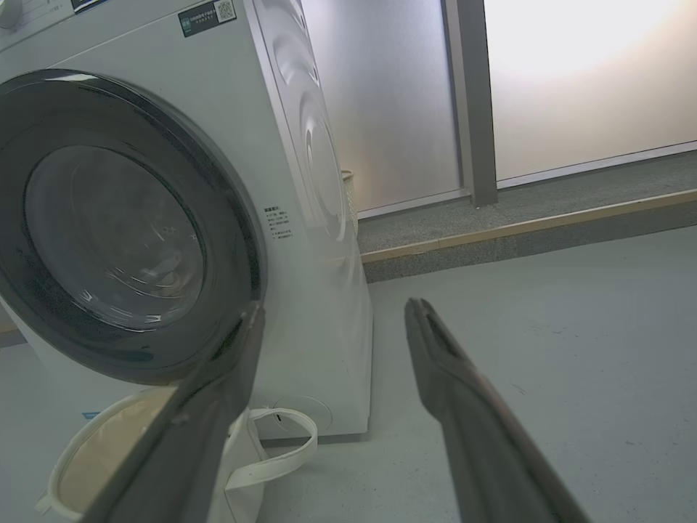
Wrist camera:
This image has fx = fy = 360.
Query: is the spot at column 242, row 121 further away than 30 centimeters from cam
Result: yes
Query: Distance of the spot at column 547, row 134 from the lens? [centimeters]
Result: 138.9 centimeters
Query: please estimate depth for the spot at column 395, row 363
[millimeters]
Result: 871 millimeters
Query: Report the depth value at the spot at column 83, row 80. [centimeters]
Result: 40.6 centimeters
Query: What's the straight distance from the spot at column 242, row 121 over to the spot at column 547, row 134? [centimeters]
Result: 134.4 centimeters
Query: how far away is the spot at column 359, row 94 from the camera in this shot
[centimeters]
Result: 132.2 centimeters
